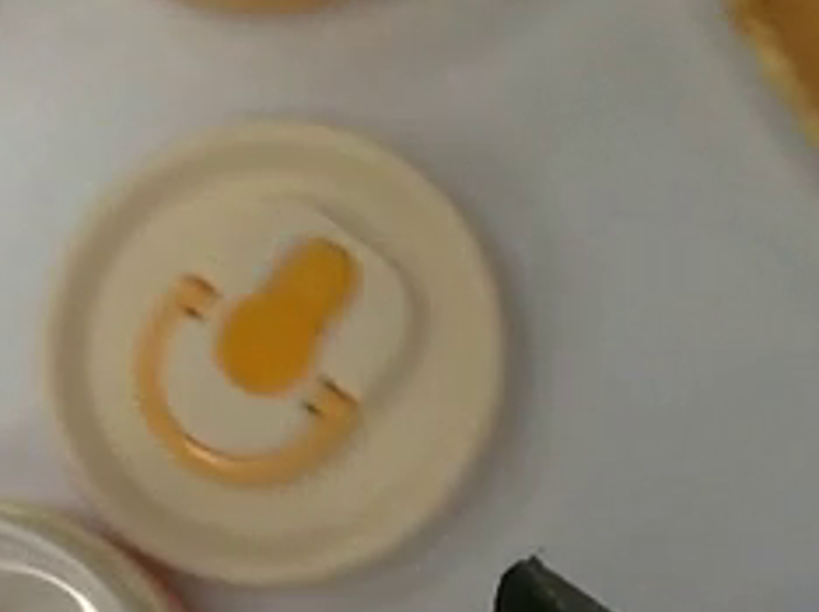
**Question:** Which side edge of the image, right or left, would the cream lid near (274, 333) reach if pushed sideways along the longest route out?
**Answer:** right

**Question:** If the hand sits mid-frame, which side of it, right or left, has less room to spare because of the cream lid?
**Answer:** left

